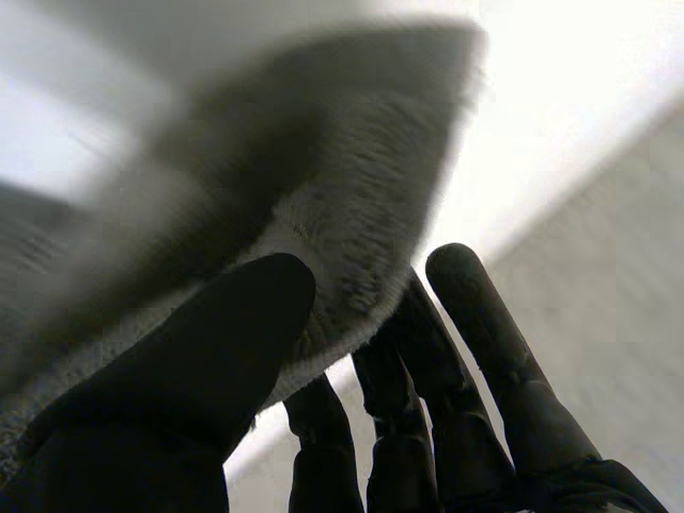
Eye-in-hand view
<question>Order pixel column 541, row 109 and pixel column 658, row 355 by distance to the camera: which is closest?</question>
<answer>pixel column 541, row 109</answer>
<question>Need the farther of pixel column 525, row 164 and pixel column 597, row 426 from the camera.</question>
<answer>pixel column 597, row 426</answer>
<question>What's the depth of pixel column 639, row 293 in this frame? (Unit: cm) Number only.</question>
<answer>47.5</answer>
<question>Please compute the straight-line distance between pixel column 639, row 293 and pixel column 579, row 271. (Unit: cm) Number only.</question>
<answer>6.4</answer>
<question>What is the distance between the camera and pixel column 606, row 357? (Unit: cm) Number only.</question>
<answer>48.2</answer>
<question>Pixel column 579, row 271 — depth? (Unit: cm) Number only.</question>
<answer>50.8</answer>
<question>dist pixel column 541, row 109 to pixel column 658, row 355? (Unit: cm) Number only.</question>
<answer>34.5</answer>
